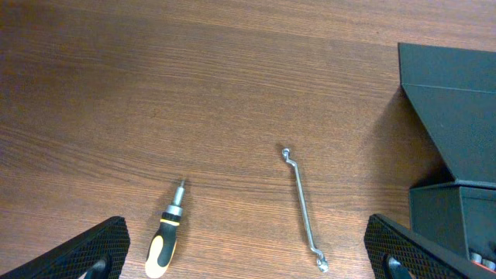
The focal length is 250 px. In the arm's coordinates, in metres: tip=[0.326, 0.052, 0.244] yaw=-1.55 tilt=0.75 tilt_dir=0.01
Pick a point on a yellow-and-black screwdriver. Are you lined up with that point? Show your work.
Yellow-and-black screwdriver: pixel (165, 240)
Going straight down, the gripper lands at: (245, 220)
Offset right in the picture: about -0.097 m
Offset up in the picture: about -0.024 m
Picture right, in the arm's axes = (cos(yaw), sin(yaw)) = (cos(-1.55), sin(-1.55)) = (0.021, -1.000)
Picture up, in the arm's axes = (-sin(yaw), cos(yaw)) = (1.000, 0.021)
Move = offset right * picture right + offset up * picture up = -0.097 * (0.021, -1.000) + (-0.024) * (1.000, 0.021) = (-0.026, 0.096) m
Target = tip + move = (0.326, 0.052) + (-0.026, 0.096) = (0.300, 0.148) m
Length of the move = sqrt((-0.026)^2 + 0.096^2) = 0.099 m
Lined up (within 0.02 m)? 0.099 >= 0.02, so no
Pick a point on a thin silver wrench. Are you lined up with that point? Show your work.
Thin silver wrench: pixel (304, 208)
Going straight down, the gripper lands at: (245, 220)
Offset right in the picture: about 0.078 m
Offset up in the picture: about 0.015 m
Picture right, in the arm's axes = (cos(yaw), sin(yaw)) = (cos(-1.55), sin(-1.55)) = (0.021, -1.000)
Picture up, in the arm's axes = (-sin(yaw), cos(yaw)) = (1.000, 0.021)
Move = offset right * picture right + offset up * picture up = 0.078 * (0.021, -1.000) + 0.015 * (1.000, 0.021) = (0.017, -0.078) m
Target = tip + move = (0.326, 0.052) + (0.017, -0.078) = (0.343, -0.026) m
Length of the move = sqrt(0.017^2 + (-0.078)^2) = 0.080 m
Lined up (within 0.02 m)? 0.080 >= 0.02, so no
